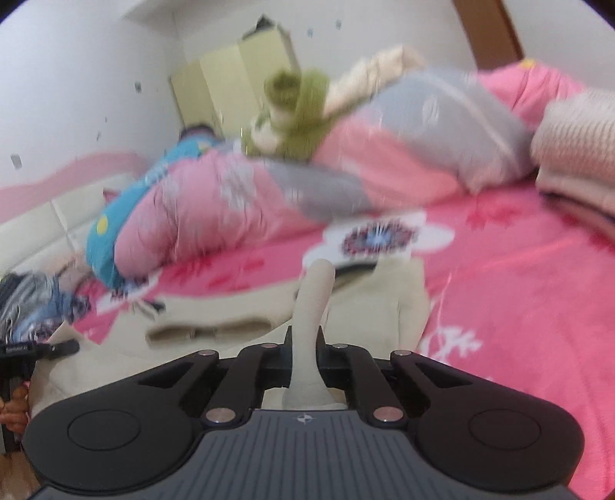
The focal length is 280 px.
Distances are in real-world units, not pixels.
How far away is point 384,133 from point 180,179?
46.3cm

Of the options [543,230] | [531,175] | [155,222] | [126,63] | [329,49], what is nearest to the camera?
[543,230]

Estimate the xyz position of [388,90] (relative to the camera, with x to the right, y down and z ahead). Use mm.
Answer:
(167, -341, 476)

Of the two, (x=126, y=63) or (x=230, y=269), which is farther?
(x=126, y=63)

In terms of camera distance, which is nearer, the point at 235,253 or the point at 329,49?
the point at 235,253

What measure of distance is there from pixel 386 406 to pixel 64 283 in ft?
3.524

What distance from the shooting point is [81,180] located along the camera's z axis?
110.7 cm

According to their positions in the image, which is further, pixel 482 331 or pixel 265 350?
pixel 482 331

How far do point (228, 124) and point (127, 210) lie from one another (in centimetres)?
166.8

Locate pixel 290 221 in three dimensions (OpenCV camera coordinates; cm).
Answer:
(-2.7, -8.2, 56.2)

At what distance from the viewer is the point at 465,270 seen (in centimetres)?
29.2

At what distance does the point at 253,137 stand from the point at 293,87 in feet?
0.579

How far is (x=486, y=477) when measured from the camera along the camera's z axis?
0.031m

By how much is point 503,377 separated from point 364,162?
0.427m

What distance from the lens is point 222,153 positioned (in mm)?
684

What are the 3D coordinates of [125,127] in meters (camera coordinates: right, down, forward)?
(-1.201, -0.915, 1.493)

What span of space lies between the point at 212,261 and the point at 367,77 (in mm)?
516

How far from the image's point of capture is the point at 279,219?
56.4 centimetres

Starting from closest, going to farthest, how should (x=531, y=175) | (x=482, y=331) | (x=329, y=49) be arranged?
(x=482, y=331)
(x=531, y=175)
(x=329, y=49)

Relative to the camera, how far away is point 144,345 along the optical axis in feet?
1.096

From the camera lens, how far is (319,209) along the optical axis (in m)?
0.545

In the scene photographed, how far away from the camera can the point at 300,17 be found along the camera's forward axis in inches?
74.09

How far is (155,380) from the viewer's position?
0.219ft
